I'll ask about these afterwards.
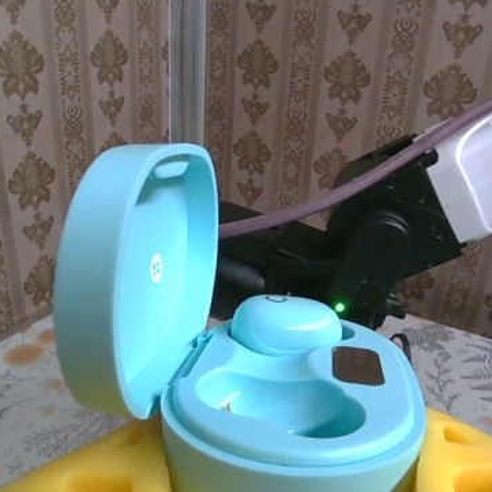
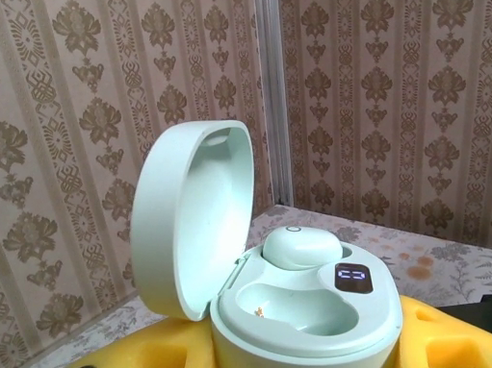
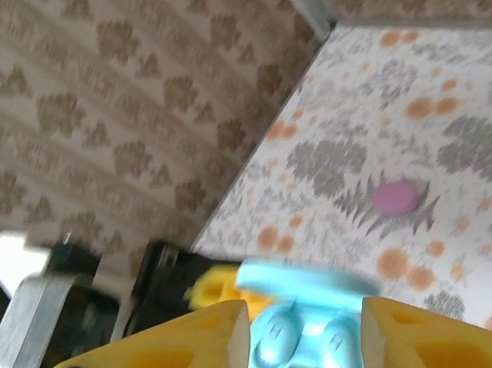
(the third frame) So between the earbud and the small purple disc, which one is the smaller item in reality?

earbud

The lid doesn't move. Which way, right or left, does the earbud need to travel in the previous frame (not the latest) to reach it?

left

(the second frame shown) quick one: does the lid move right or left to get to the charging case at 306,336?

right

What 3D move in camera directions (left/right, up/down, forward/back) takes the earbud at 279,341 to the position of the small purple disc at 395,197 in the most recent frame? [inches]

right: 5.2, up: 0.9, forward: 14.6

